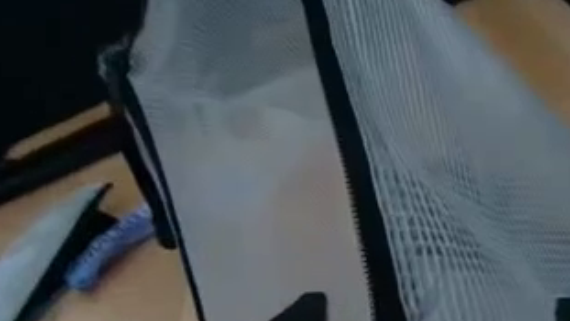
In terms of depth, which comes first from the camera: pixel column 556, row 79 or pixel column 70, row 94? pixel column 556, row 79
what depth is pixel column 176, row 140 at 10.7 in
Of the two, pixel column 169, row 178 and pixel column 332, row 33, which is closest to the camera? pixel column 332, row 33
